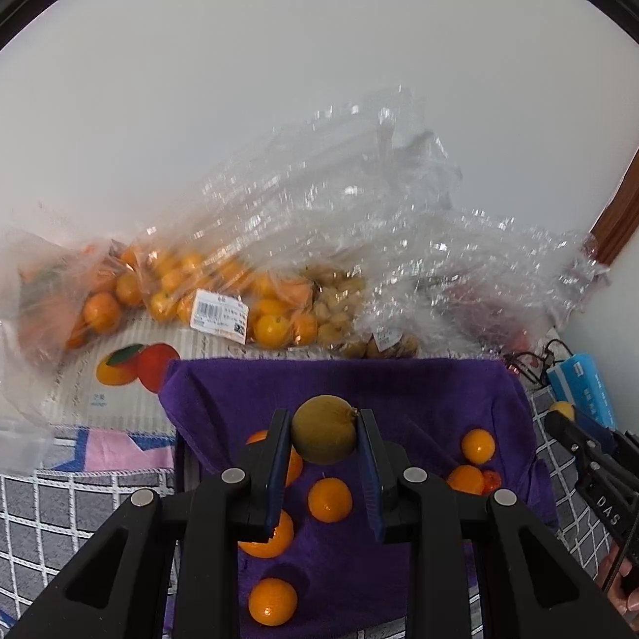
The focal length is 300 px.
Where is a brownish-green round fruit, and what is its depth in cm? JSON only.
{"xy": [323, 424], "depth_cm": 11.4}
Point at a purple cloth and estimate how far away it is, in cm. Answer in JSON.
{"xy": [347, 580], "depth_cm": 17.0}
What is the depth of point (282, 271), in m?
0.274
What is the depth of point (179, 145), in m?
0.213
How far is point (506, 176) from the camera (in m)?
0.294
